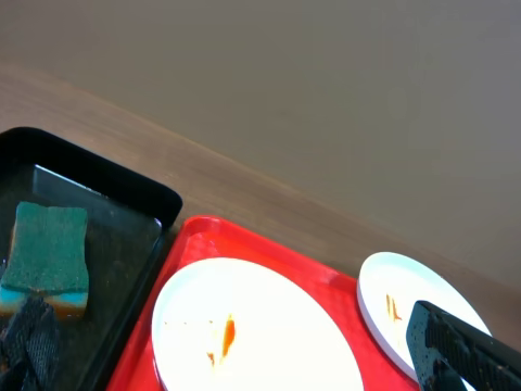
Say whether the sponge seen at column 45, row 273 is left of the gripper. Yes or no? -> Yes
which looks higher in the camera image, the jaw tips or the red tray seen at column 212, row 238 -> In the camera image, the red tray seen at column 212, row 238 appears higher than the jaw tips.
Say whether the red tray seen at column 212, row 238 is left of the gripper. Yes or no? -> Yes
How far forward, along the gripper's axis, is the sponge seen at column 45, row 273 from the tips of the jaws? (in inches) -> The sponge seen at column 45, row 273 is 5.0 in ahead.
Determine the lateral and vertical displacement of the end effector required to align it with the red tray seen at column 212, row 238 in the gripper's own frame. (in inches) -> Move 0.9 in left and 6.0 in down.
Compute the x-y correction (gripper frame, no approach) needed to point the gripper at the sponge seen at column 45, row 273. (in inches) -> Move 5.2 in left and 3.4 in down.
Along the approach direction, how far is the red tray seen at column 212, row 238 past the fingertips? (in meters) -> About 0.275 m.
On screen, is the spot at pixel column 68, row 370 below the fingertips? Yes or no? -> Yes.
